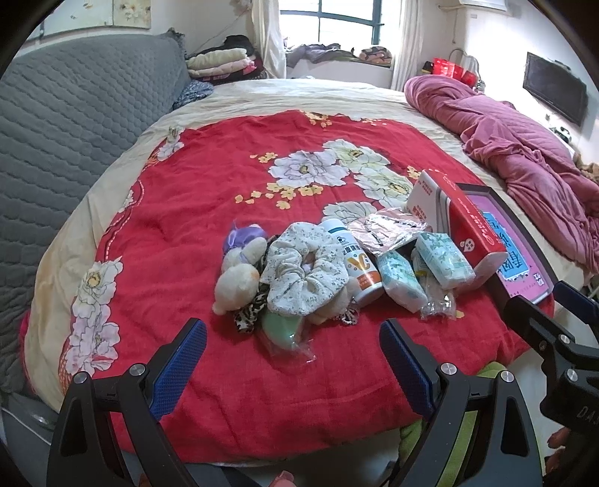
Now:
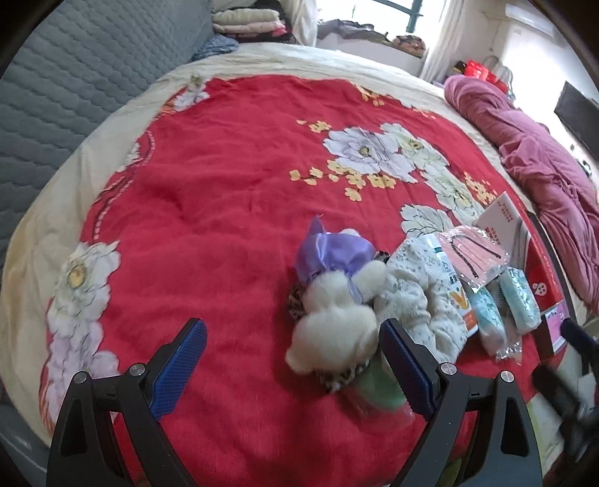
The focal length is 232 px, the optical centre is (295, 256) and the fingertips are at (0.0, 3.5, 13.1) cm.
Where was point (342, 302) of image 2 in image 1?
[235, 264]
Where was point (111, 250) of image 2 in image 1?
[117, 261]
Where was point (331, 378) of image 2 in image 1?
[240, 319]
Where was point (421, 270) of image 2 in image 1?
[297, 240]
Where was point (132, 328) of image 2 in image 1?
[129, 305]
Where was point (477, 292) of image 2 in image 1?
[381, 256]
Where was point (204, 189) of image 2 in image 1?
[177, 218]
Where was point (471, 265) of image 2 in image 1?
[378, 236]
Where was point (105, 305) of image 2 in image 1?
[112, 294]
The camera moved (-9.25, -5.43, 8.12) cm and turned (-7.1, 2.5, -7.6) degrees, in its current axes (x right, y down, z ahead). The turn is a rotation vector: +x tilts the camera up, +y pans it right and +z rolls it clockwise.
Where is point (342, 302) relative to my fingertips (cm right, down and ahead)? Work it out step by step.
Same point in image 1: (235, 264)
Lens distortion: small
Corrected for the turn = (235, 264) rotated by (7.1, -2.5, 7.6) degrees = (225, 226)
Parallax in x = 225 - 342 = -117 px
Pixels from centre = 225 - 295 = -70 px
Depth = (focal length * move right - pixels from centre * move ahead) / parallax = (232 * (-9.25) - (-70) * 8.12) / (-117) = (-2146 - (-568.4)) / (-117) = -1577.6 / (-117) = 13.5 cm
Right of the camera = (x - centre x) * depth / focal length = (342 - 295) * 13.5 / 232 = 2.7 cm
Down from the camera = (y - centre y) * depth / focal length = (302 - 256) * 13.5 / 232 = 2.7 cm
From the fingertips = (right, down, depth) - fingertips = (2.7, 2.7, 13.5) - (0.0, 3.5, 13.1) = (2.7, -0.8, 0.4) cm
Would the fingertips close on that exact spot? maybe
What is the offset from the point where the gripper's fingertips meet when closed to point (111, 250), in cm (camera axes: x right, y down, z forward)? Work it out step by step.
Same point in image 1: (117, 261)
Lens distortion: too large to triangulate
Depth: about 17.3 cm
Right of the camera: about -17.9 cm
Down from the camera: about -0.6 cm
From the fingertips = (right, down, depth) - fingertips = (-17.9, -0.6, 17.3) - (0.0, 3.5, 13.1) = (-17.9, -4.1, 4.2) cm
Would the fingertips close on that exact spot? no
